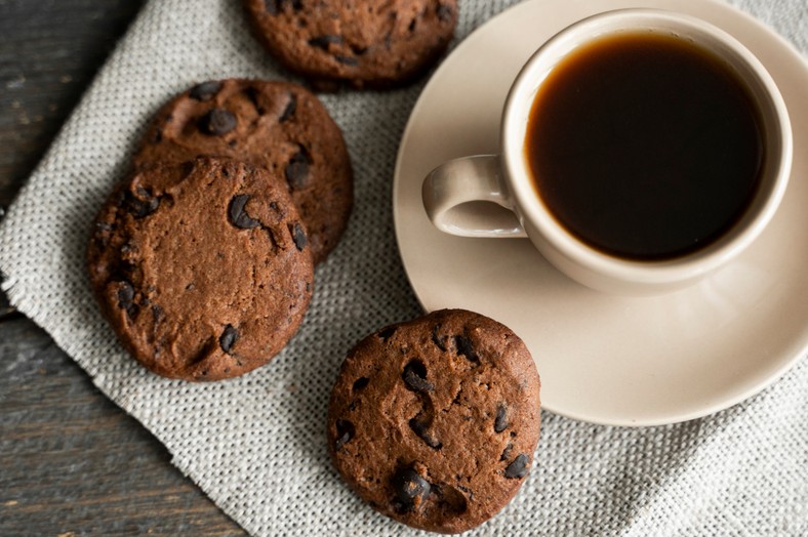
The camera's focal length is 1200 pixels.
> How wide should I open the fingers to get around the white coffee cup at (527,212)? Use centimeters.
7.4 centimeters
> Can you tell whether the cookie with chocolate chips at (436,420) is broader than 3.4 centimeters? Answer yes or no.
yes
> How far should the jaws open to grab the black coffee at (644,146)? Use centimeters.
6.6 centimeters
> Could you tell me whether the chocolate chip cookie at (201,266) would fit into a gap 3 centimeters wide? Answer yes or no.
no
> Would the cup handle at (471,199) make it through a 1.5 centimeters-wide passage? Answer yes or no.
no
